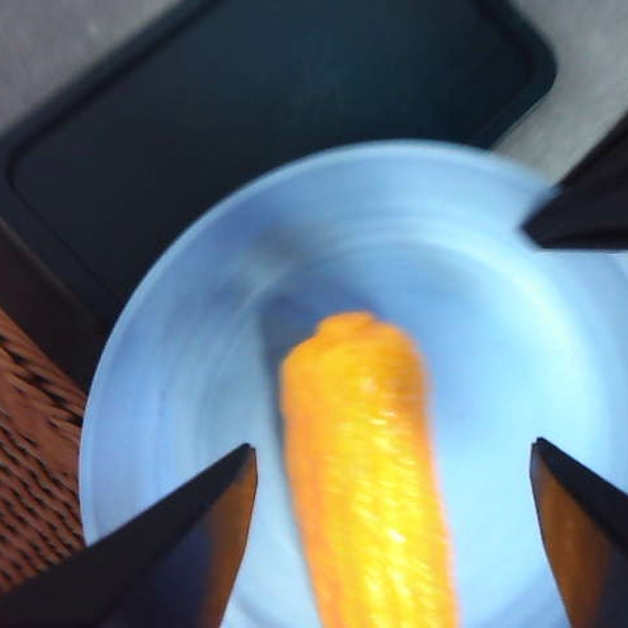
> in the frame, does the brown wicker basket near 12,484 sit left or right of the yellow-orange corn near 393,513?
left
> Is the gripper to the right or left of the plate near 552,346 in the image?
left
> if the gripper shifts left, is it moving away from the black tray near 233,88? Answer yes or no.
no
> Compared with the yellow-orange corn near 393,513, is the black tray near 233,88 closer to the camera or farther from it?
farther
> Relative to the photo, should the yellow-orange corn near 393,513 be pushed down or up so it arrives at the plate near 552,346?
up
> If the gripper has to get away from the black tray near 233,88, which way should it move vertically in the image, down or up?
down
> As the frame is displayed, does the brown wicker basket near 12,484 sit down or up from the black tray near 233,88?
down
